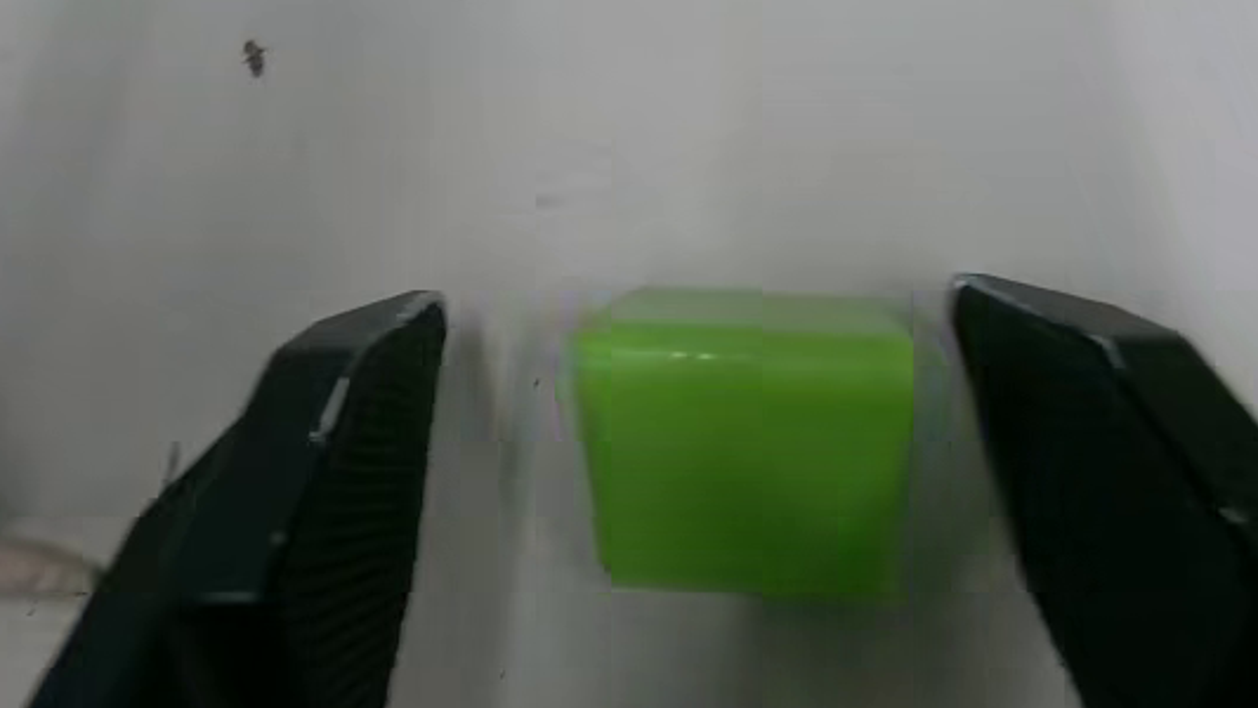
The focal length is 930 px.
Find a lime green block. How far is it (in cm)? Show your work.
Pixel: (744, 416)
Opposite edges: (581, 438), (909, 448)
Span in the image = sqrt((909 - 581)^2 + (448 - 438)^2) = 328 px
Real span: about 3.0 cm
Distance = focal length * real span / span in the image = 930 * 3.0 / 328 = 8.5 cm
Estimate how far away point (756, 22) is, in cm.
12.6
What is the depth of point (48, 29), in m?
0.150
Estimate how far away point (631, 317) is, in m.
0.090
